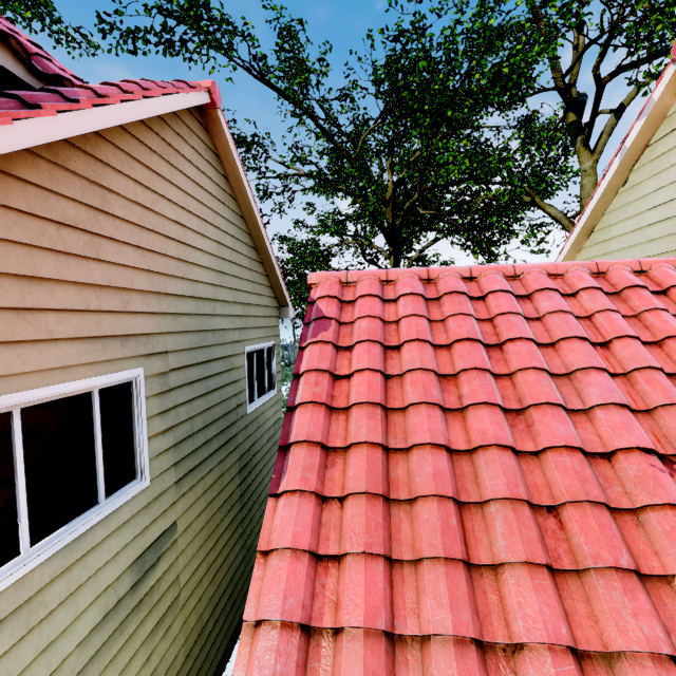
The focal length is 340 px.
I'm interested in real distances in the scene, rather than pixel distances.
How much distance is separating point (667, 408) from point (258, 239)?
7.03 meters

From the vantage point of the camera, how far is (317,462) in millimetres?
2982

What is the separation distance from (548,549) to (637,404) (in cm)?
169

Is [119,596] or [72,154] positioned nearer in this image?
[72,154]

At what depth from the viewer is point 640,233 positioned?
5590 millimetres

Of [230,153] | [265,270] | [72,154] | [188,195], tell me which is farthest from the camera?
[265,270]

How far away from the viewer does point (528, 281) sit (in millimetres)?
4395

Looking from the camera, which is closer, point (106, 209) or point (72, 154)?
point (72, 154)

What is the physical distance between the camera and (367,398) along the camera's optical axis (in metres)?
3.32

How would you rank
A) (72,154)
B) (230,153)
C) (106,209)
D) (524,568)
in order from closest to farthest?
(524,568), (72,154), (106,209), (230,153)

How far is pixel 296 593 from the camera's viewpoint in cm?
234

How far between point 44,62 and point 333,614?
5266 millimetres

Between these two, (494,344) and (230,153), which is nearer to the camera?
(494,344)

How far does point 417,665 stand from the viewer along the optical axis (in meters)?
2.09

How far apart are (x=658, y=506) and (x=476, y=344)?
189cm

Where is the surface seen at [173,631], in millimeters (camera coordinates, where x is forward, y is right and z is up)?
(4426, -2151, -3838)

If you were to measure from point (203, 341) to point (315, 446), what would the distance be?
3054 mm

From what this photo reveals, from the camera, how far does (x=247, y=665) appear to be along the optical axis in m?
2.16

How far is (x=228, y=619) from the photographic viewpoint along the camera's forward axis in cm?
599

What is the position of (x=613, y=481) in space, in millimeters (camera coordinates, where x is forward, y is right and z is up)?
(2697, 2196, -1142)

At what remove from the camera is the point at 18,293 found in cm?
259

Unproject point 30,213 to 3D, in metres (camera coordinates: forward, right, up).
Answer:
(2.69, -2.45, 0.99)

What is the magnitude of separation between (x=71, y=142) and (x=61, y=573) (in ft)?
12.4
